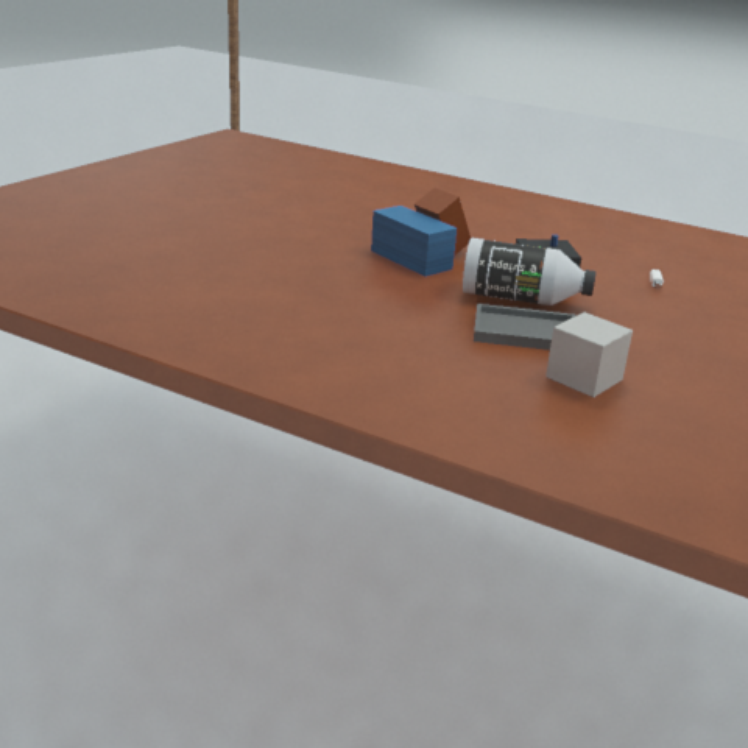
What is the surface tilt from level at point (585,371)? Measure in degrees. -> 90
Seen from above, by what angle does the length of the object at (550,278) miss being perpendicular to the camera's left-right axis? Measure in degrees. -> 77
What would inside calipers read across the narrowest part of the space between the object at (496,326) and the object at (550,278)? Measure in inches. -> 1.0
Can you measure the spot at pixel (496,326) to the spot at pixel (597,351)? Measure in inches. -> 6.6
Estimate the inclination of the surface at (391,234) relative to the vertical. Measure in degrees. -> 0
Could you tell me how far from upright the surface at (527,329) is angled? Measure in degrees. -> 83
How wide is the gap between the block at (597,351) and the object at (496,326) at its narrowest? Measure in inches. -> 0.8
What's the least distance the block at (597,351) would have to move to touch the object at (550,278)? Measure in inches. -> 4.7
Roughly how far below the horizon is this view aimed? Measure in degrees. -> 28
